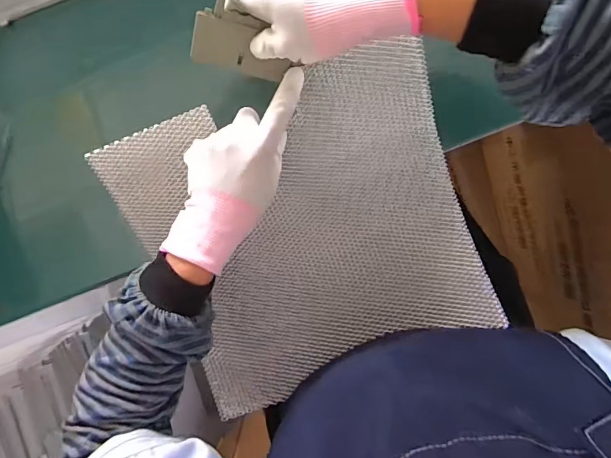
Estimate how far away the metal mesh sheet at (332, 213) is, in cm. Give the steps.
Opposite edges: (85, 161), (421, 46)
Real span ≈ 35.8 cm
Apparent span = √((421 − 85)² + (161 − 46)²) = 355 px
Focal length ≈ 400 px
Distance = focal length × real span / apparent span = 400 × 35.8 / 355 = 40.3 cm
